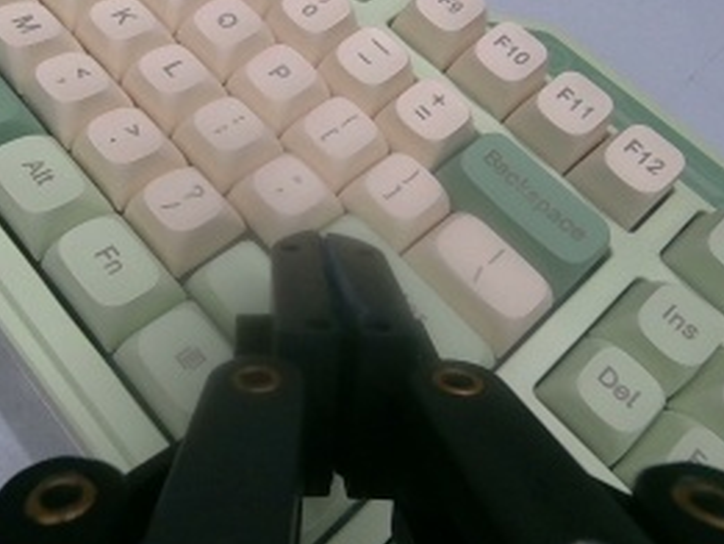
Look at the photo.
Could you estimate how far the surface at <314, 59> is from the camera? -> 13.8 centimetres.
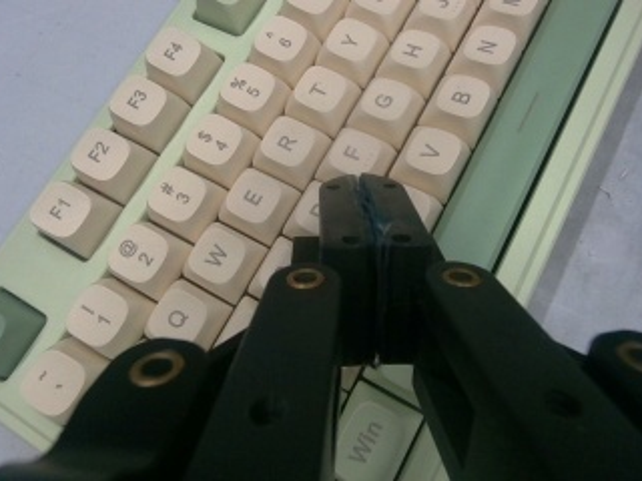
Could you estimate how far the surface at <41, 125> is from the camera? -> 18.5 centimetres.
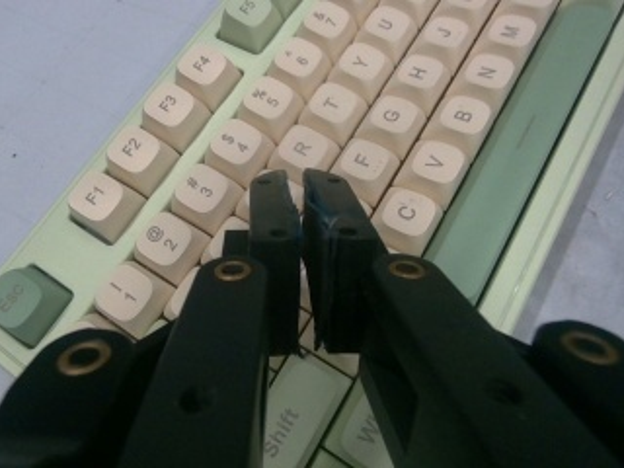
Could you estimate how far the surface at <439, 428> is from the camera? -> 5.7 centimetres.
